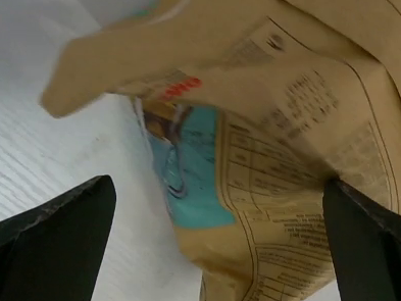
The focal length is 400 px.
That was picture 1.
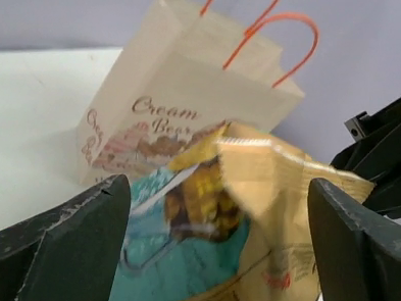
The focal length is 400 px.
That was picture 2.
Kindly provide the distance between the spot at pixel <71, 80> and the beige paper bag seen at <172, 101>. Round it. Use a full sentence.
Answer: The beige paper bag seen at <172, 101> lies at a distance from the spot at pixel <71, 80> of about 12 inches.
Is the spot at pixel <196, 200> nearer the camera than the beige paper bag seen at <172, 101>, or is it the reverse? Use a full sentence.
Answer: Between the spot at pixel <196, 200> and the beige paper bag seen at <172, 101>, the one more in the foreground is the spot at pixel <196, 200>.
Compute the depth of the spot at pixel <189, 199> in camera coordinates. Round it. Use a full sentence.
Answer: In this image, the depth of the spot at pixel <189, 199> is roughly 7 inches.
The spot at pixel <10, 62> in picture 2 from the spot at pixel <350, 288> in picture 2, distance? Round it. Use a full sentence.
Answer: The spot at pixel <10, 62> in picture 2 and the spot at pixel <350, 288> in picture 2 sit about 27 inches from each other.
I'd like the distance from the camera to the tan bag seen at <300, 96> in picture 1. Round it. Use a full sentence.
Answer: The tan bag seen at <300, 96> in picture 1 is at a depth of 5 inches.
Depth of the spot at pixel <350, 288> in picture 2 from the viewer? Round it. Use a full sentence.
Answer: The spot at pixel <350, 288> in picture 2 sits 4 inches from the camera.
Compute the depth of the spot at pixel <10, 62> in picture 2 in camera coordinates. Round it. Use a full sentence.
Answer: The spot at pixel <10, 62> in picture 2 has a depth from the camera of 26 inches.
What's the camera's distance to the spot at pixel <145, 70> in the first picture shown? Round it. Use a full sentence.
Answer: The camera is separated from the spot at pixel <145, 70> in the first picture shown by 6 inches.
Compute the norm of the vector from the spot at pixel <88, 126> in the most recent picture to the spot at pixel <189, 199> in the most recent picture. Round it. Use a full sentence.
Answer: A string stretched from the spot at pixel <88, 126> in the most recent picture to the spot at pixel <189, 199> in the most recent picture would measure 18 inches.
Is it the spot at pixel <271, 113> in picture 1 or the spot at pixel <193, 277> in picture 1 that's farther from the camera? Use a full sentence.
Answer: For the spot at pixel <271, 113> in picture 1 versus the spot at pixel <193, 277> in picture 1, the deeper object is the spot at pixel <193, 277> in picture 1.
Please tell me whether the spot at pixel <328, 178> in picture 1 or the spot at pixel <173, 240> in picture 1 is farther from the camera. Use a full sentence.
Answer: Comparing how far the spot at pixel <328, 178> in picture 1 and the spot at pixel <173, 240> in picture 1 are from the camera, the farther is the spot at pixel <173, 240> in picture 1.
